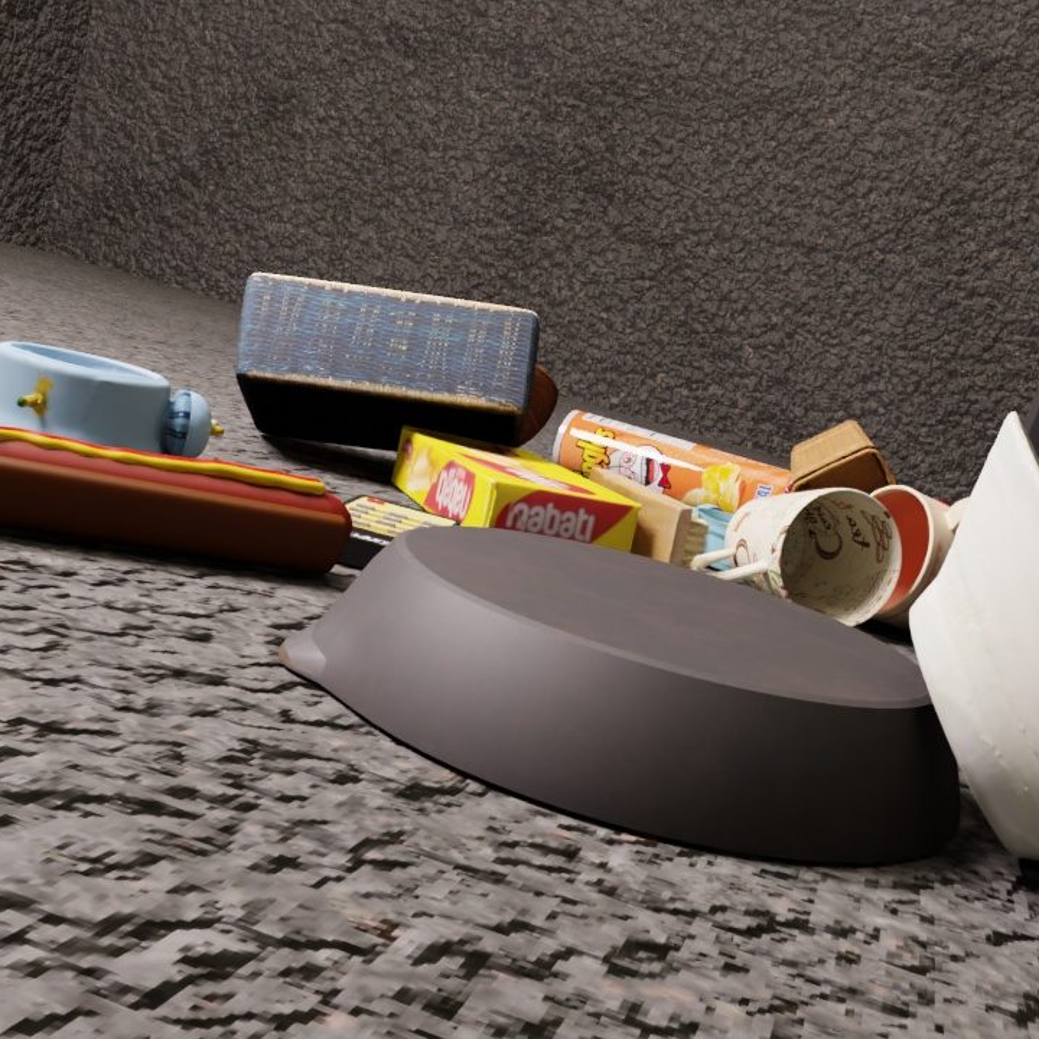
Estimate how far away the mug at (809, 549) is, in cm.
79.3
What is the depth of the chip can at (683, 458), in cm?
115.5
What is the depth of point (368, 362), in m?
0.859
